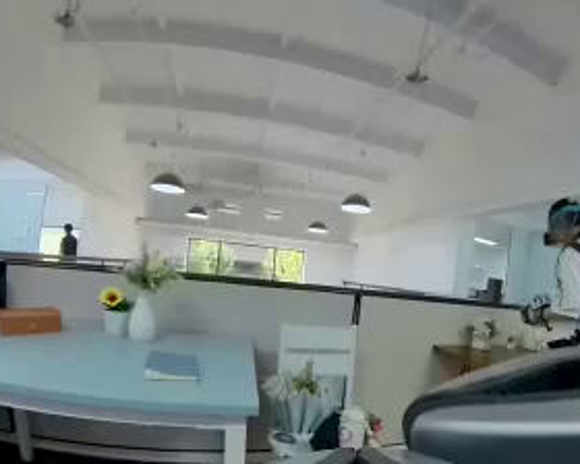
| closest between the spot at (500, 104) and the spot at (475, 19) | The spot at (475, 19) |
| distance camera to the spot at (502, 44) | 8.7 feet |
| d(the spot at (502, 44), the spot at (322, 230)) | 15.8 feet |
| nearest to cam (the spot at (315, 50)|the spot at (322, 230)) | The spot at (315, 50) |
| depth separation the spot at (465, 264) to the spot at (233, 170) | 7.2 feet |
